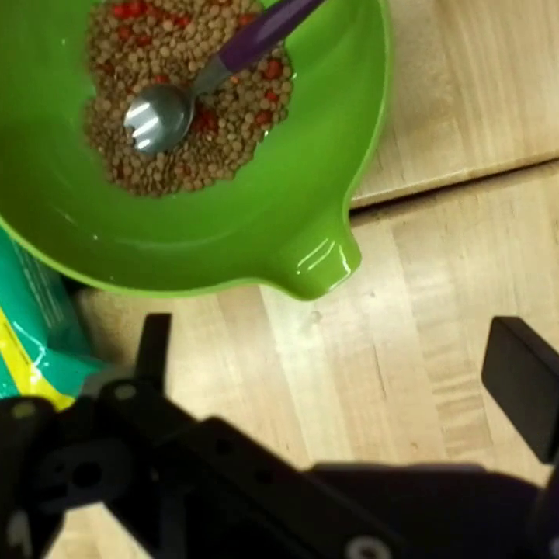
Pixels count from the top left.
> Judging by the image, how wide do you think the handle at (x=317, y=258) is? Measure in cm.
3.7cm
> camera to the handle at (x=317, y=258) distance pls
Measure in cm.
24.1cm
